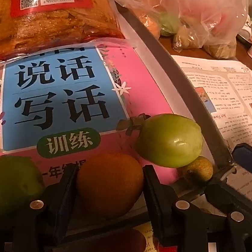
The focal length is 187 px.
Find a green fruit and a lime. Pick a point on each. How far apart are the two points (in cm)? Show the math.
Green fruit: at (170, 139), depth: about 12.0 cm
Lime: at (3, 183), depth: about 8.5 cm
Gap across the image: about 10.0 cm
Depth gap = 12.0 - 8.5 = 3.5 cm
Distance = sqrt(gap across the image^2 + depth gap^2) = sqrt(10.0^2 + 3.5^2) = 10.6 cm
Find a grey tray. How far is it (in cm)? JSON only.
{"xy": [191, 101], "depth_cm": 16.8}
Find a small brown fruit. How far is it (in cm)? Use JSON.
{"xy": [198, 169], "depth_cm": 12.5}
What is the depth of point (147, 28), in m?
0.216
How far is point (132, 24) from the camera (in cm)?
23.7
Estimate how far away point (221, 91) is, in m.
0.241
